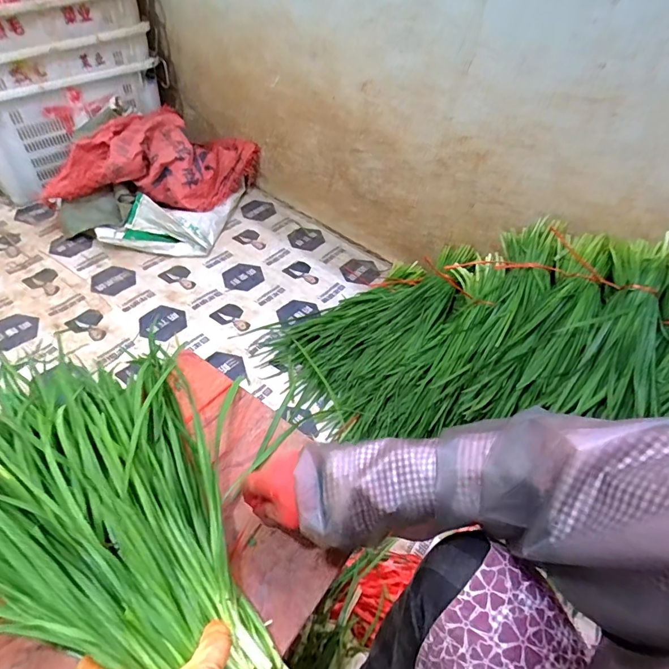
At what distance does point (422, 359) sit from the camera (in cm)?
103.6

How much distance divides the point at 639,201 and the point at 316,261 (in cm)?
92.4

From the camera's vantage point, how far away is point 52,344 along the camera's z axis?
112.3 centimetres

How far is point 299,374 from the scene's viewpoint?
110.7 cm

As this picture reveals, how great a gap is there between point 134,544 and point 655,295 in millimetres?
964

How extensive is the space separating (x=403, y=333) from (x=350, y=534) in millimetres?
717

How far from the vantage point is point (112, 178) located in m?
1.426

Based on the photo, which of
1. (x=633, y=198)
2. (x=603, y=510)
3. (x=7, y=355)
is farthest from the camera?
(x=7, y=355)

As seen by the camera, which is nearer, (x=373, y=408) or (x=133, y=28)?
(x=373, y=408)

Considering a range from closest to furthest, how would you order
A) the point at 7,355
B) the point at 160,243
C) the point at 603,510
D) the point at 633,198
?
the point at 603,510, the point at 633,198, the point at 7,355, the point at 160,243

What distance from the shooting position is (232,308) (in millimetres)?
1283

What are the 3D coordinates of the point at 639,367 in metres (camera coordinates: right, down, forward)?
(0.562, 0.061, 0.794)

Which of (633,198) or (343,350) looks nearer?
(633,198)

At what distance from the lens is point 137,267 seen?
1378 millimetres

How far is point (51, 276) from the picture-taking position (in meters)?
1.327

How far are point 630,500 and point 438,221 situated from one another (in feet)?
3.653

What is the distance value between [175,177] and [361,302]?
0.845 metres

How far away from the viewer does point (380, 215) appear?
4.701ft

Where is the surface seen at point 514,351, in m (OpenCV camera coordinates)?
(0.354, 0.034, 0.846)

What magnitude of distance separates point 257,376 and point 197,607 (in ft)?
2.416

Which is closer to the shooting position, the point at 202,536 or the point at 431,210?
the point at 202,536

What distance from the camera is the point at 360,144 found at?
1.329 meters

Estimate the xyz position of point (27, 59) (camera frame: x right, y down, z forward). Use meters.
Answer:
(-0.971, -0.870, 1.360)
